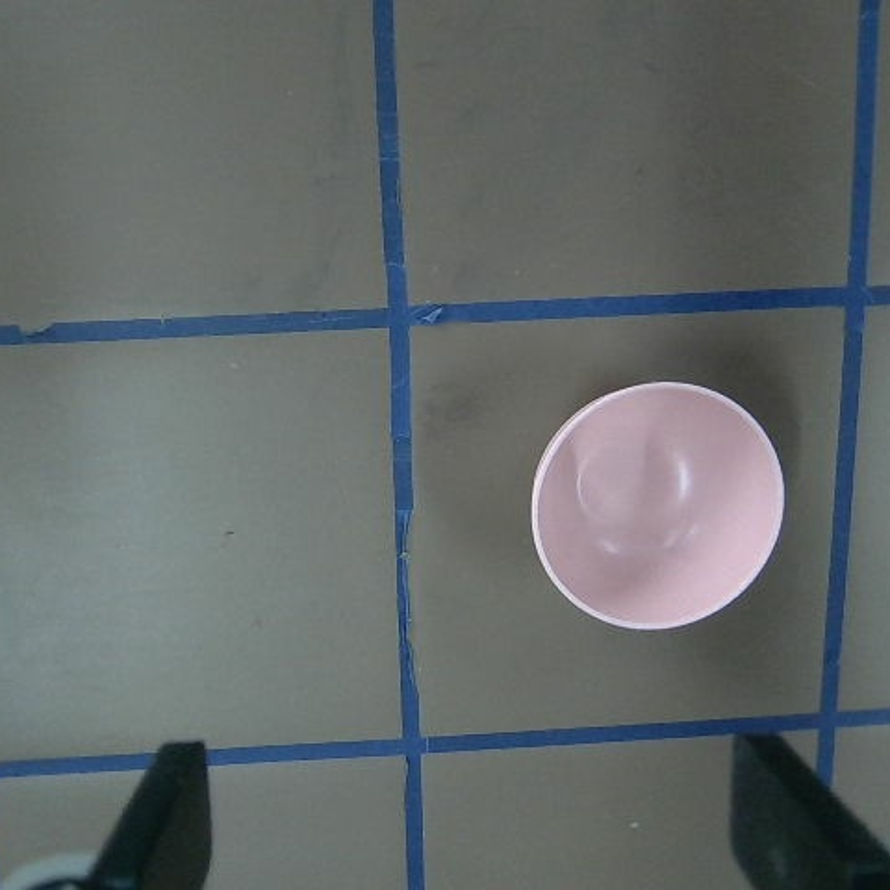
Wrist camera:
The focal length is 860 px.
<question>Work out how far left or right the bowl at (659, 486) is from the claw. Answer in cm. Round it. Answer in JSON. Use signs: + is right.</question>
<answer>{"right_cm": 12}</answer>
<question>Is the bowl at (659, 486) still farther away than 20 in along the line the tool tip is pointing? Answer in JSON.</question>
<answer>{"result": false}</answer>
